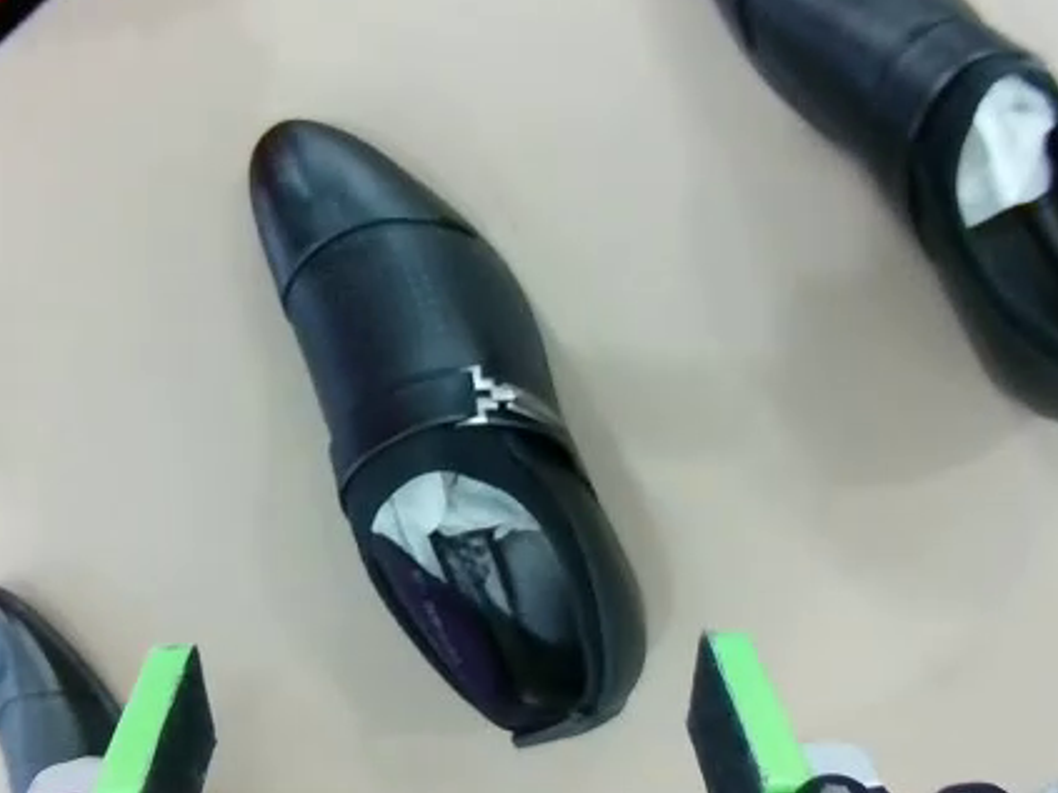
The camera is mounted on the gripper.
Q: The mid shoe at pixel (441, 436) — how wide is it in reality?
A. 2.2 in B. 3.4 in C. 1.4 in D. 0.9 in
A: B.
